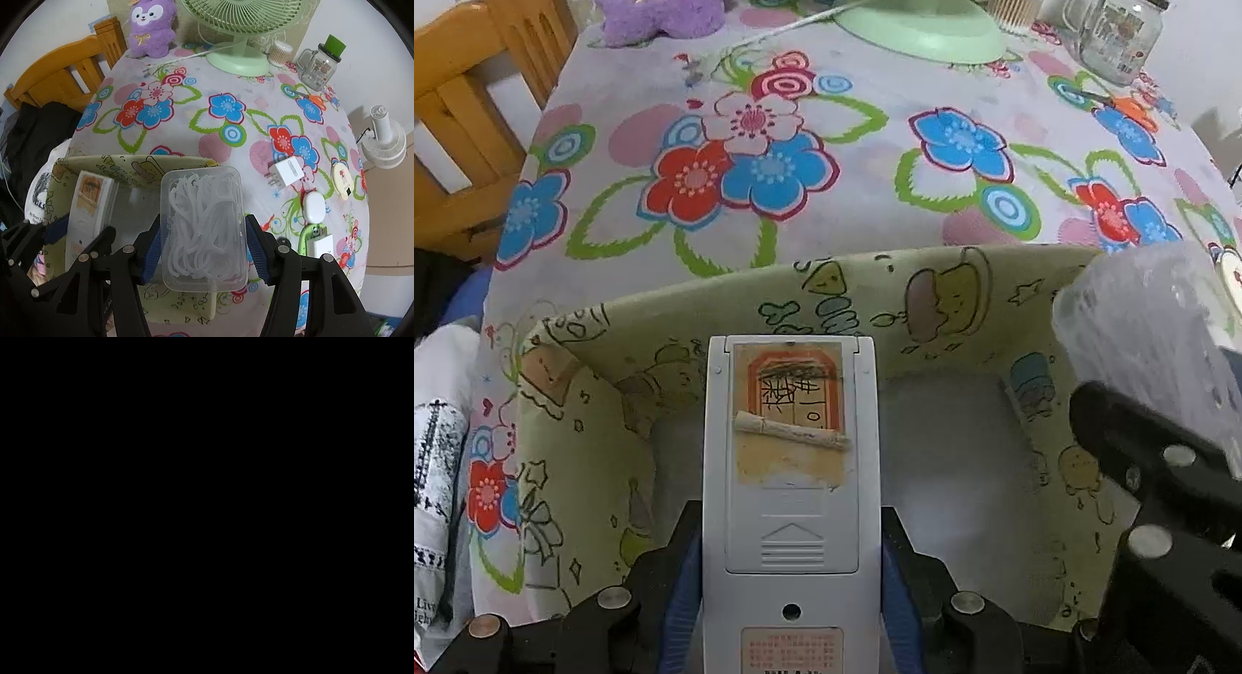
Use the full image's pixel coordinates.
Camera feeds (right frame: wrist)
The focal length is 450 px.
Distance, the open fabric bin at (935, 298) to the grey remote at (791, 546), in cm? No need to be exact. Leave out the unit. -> 9
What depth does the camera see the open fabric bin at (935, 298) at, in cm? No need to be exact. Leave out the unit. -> 14
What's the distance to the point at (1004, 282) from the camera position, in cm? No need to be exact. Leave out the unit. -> 14
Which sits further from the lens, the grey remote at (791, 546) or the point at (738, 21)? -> point at (738, 21)
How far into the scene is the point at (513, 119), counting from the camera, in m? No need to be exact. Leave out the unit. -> 0.44
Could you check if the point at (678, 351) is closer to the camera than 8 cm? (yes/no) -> No.
